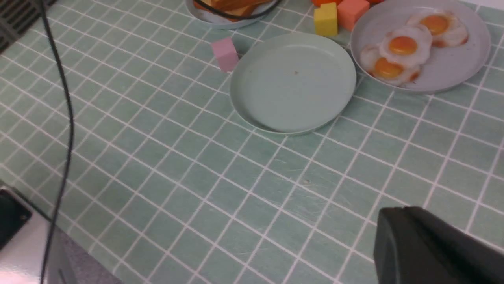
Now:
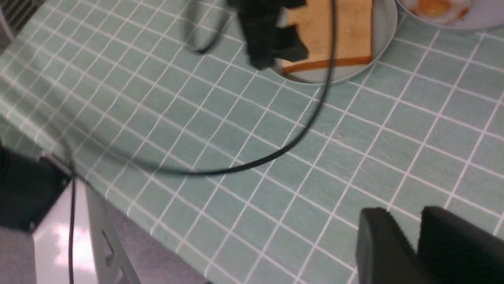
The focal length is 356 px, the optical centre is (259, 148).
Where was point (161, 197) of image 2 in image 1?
[126, 236]
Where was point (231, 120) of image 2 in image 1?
[201, 162]
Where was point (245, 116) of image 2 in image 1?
[215, 159]
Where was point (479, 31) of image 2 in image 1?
[428, 93]
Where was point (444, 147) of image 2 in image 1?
[400, 196]
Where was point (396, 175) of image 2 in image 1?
[358, 221]
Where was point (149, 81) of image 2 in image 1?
[122, 121]
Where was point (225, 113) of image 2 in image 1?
[195, 154]
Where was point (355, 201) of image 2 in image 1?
[320, 245]
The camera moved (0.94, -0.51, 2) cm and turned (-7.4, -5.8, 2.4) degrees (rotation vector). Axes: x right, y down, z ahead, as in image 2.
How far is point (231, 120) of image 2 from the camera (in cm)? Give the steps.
Match in image 1: (201, 162)
Lens distortion: small
With the camera's turn undone = (201, 162) rotated by (7.4, 5.8, -2.4) degrees = (237, 118)
Disparity in x = 237 - 231 = 6 px, too small to triangulate
Estimated depth ≈ 51.1 cm
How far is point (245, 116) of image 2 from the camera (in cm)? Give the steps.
Match in image 1: (215, 159)
Lens distortion: small
With the camera's turn undone = (215, 159) rotated by (7.4, 5.8, -2.4) degrees = (251, 114)
Disparity in x = 251 - 245 = 6 px, too small to triangulate
Estimated depth ≈ 50.6 cm
